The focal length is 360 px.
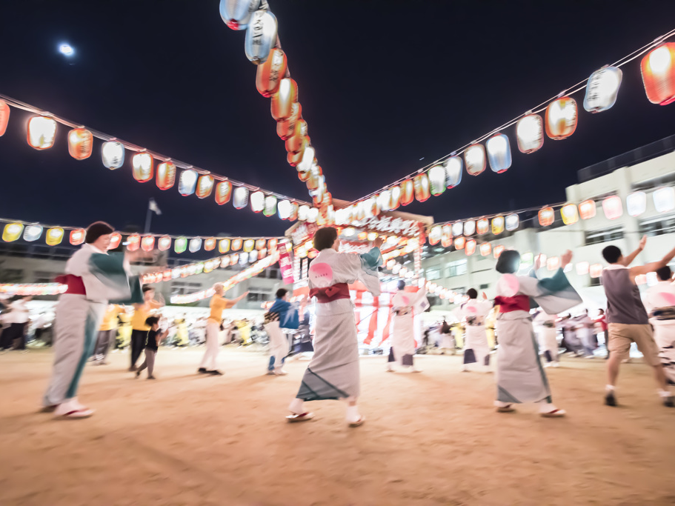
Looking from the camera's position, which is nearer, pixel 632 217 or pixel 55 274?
pixel 632 217

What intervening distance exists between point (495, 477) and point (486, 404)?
7.23ft

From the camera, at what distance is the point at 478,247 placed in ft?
78.6

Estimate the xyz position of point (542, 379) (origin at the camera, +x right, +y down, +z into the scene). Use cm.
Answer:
(206, 127, 357)

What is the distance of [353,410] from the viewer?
3.16 m

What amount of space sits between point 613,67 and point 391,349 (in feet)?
20.0

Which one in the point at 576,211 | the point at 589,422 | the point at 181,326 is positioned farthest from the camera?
the point at 181,326

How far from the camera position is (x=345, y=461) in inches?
89.6

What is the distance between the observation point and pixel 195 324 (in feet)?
65.7

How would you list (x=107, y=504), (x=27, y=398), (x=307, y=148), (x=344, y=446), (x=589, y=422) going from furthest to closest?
(x=307, y=148), (x=27, y=398), (x=589, y=422), (x=344, y=446), (x=107, y=504)

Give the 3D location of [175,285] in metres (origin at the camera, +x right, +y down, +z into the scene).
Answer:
(-12.72, 2.56, 28.31)

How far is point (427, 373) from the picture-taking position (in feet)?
23.7

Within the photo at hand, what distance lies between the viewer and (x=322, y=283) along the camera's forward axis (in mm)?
3528

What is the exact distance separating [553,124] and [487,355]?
4.57m

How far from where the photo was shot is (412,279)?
14.8m

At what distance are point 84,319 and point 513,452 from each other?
3.87 m

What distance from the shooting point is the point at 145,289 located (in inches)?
250

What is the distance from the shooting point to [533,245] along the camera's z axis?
69.3 ft

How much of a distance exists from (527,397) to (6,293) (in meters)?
24.6

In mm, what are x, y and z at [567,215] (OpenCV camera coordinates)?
(6730, -1103, 10360)

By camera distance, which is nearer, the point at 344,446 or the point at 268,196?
the point at 344,446

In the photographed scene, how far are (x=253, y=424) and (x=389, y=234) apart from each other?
1118 centimetres
